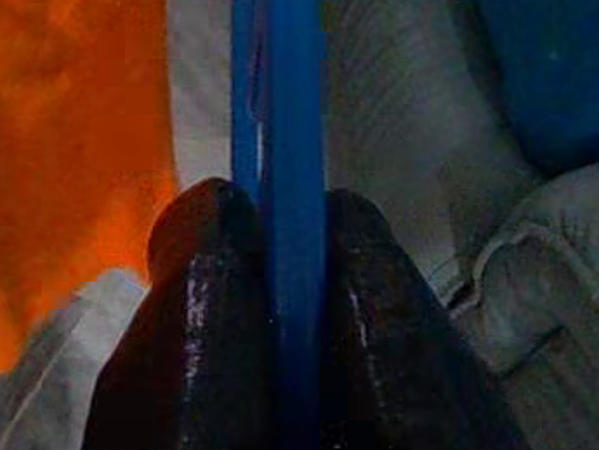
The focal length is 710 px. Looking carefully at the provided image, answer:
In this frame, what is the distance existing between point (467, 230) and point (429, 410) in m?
0.39

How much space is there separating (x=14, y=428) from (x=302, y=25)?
2.336 feet

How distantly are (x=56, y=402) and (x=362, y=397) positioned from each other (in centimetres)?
71.6

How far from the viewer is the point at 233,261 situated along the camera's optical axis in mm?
70

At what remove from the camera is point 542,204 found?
369mm

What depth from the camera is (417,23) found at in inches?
20.67

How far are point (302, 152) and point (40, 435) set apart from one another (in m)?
0.71

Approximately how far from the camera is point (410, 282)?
0.233 feet

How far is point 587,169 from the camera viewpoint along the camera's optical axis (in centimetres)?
36.2

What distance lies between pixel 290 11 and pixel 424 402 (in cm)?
3.9

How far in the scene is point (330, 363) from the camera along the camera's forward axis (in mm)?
66

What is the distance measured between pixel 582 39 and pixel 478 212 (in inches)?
4.43

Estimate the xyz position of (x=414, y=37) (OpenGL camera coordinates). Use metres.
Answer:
(0.082, 0.137, -0.522)

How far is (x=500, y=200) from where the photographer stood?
43.2 cm

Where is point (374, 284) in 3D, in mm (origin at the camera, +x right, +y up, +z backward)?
(7, -6, -68)

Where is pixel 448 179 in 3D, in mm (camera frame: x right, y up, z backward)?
(92, 29, -453)

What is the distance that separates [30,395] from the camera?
0.70m

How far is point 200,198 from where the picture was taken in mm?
81
